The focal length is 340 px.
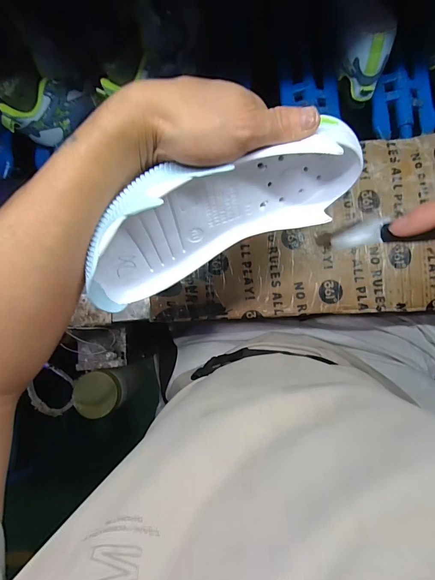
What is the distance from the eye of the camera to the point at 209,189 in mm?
260

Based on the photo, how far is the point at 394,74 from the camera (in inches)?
20.91

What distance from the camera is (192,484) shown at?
215mm

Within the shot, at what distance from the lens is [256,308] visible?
49.1cm

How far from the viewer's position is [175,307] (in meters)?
0.503

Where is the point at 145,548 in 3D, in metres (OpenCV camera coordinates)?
(-0.040, 0.142, 0.186)

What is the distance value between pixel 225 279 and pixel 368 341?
0.829ft

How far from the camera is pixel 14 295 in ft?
0.702

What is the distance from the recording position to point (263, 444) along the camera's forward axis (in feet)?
0.765

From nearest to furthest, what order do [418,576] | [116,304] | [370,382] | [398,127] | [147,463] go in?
[418,576] → [147,463] → [116,304] → [370,382] → [398,127]

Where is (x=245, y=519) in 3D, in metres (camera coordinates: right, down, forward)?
(0.015, 0.121, 0.179)

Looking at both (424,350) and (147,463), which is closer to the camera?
(147,463)

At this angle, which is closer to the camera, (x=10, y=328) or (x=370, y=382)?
(x=10, y=328)

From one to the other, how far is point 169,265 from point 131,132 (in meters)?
0.118

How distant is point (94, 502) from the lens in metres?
0.215

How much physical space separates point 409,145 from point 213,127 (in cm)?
40.8

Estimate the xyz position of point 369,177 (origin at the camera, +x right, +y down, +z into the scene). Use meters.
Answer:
(0.218, -0.161, 0.486)

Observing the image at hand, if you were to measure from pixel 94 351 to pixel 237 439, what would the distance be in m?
0.397

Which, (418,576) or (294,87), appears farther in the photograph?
(294,87)

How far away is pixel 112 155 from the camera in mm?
214

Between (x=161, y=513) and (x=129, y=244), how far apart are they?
0.599ft

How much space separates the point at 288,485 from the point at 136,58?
543 mm

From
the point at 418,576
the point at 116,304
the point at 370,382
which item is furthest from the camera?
the point at 370,382
